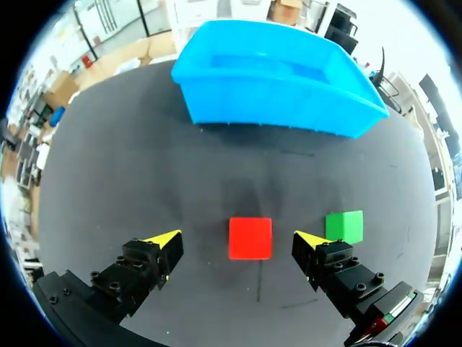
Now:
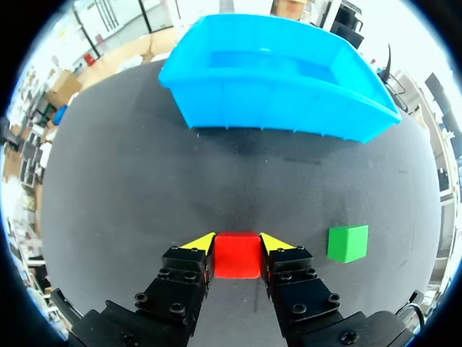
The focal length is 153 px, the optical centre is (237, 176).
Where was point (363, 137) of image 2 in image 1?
[354, 133]
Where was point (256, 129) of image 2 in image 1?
[255, 124]
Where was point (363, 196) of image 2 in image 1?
[356, 187]
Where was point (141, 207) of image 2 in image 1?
[147, 199]
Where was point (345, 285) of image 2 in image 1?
hidden
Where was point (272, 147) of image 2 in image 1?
[270, 142]
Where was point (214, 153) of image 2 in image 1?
[217, 147]
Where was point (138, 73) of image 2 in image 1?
[139, 74]
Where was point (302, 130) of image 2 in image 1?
[297, 126]
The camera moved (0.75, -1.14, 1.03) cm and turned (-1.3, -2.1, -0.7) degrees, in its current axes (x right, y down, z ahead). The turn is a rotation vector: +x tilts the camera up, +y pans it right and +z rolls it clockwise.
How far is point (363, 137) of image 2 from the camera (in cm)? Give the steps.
In image 1: (354, 133)
Lens distortion: too large to triangulate
Depth by eye ~ 13.4 cm
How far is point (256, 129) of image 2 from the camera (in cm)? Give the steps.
In image 1: (255, 124)
Lens distortion: small
With the camera's turn undone = (255, 124) rotated by (1.3, 2.1, 0.7) degrees = (262, 120)
Disparity in y = 120 - 129 = -9 px, too small to triangulate
Depth by eye ~ 14.5 cm
